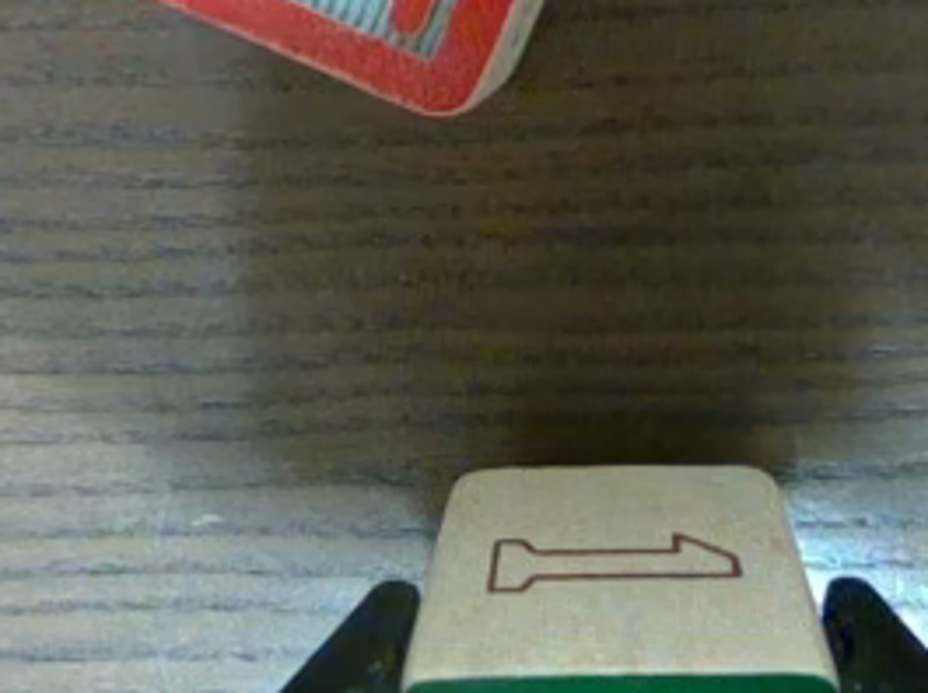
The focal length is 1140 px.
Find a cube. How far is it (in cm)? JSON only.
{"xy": [618, 663], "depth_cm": 7.7}
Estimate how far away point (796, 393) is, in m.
0.11
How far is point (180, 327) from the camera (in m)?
0.11
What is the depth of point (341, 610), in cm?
11.4
